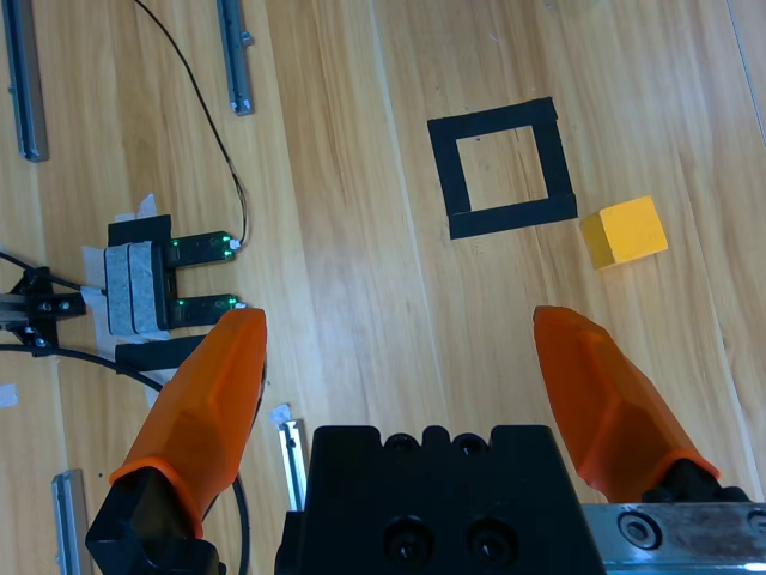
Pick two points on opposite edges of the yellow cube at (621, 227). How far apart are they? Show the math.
Actual size ≈ 3.9 cm
Edges: (615, 206), (631, 258)
Size in the image = √((631 − 615)² + (258 − 206)²) = 54 px
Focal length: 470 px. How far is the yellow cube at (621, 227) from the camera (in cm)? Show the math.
Distance from the camera = focal length × actual size ÷ size in the image = 470 × 3.9 ÷ 54 = 33.9 cm
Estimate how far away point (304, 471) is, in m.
0.364
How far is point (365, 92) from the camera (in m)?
0.392
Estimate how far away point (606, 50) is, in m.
0.380
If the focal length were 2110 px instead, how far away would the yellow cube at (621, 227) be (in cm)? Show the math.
Distance from the camera = focal length × actual size ÷ size in the image = 2110 × 3.9 ÷ 54 = 152.4 cm
